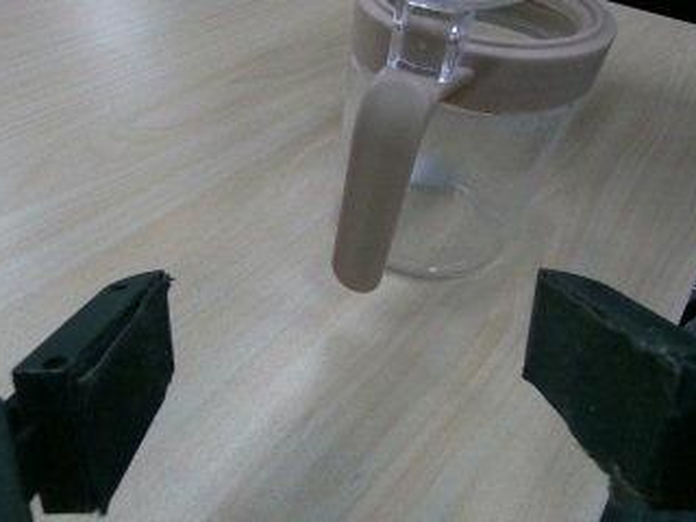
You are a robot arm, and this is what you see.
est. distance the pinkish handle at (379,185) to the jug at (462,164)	39 millimeters
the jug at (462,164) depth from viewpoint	155 millimeters
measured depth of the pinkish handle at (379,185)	129 millimeters
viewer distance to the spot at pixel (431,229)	175 millimeters
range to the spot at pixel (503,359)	173 millimeters
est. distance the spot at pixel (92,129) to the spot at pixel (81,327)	213 millimeters
